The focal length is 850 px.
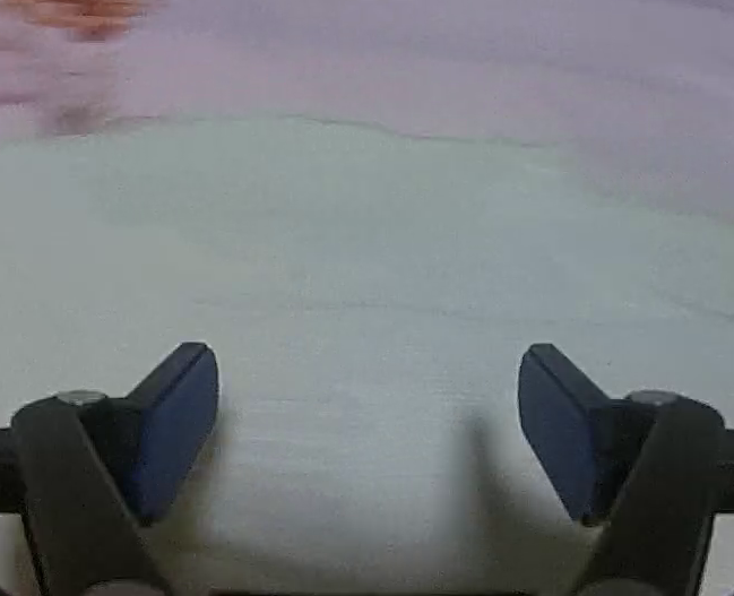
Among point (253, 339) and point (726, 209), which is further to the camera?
point (726, 209)

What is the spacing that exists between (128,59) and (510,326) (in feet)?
0.51

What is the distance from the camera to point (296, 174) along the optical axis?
0.26 metres

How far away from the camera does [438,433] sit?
21.1 centimetres

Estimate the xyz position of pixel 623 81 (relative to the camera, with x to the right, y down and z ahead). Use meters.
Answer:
(0.116, -0.095, 0.358)

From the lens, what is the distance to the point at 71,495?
3.29 inches

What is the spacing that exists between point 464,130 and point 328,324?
11.0 cm

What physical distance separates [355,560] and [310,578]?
11mm

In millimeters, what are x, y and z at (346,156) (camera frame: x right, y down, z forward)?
(-7, -46, 271)

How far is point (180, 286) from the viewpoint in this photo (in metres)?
0.22

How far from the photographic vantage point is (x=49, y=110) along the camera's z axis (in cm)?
24.5

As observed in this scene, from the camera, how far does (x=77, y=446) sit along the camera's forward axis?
9.6 centimetres

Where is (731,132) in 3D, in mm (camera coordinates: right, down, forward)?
(168, -72, 357)

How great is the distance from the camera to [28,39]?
0.861 feet

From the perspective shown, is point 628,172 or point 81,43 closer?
point 81,43

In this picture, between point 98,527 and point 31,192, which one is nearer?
point 98,527

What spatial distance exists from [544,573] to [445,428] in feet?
0.15

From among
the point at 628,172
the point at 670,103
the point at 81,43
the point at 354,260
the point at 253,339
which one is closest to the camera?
the point at 253,339

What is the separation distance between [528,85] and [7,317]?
8.94 inches

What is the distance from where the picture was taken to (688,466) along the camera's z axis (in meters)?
0.09

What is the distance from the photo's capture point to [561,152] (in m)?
0.31

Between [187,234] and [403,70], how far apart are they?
0.13m

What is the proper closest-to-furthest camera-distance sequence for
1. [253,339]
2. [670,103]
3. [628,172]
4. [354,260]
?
[253,339] → [354,260] → [628,172] → [670,103]
